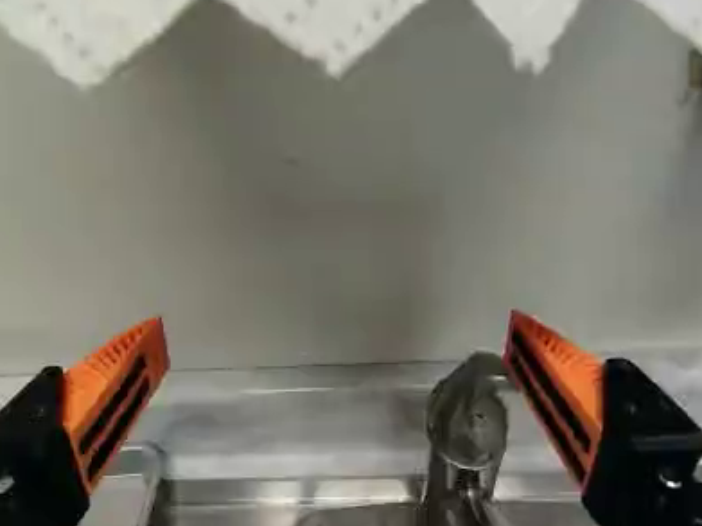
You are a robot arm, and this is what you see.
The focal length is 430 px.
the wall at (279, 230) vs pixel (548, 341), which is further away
the wall at (279, 230)
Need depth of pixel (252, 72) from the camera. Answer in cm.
around 23.9 cm
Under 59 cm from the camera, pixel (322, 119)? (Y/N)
Y
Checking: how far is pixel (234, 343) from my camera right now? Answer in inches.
around 15.1 in
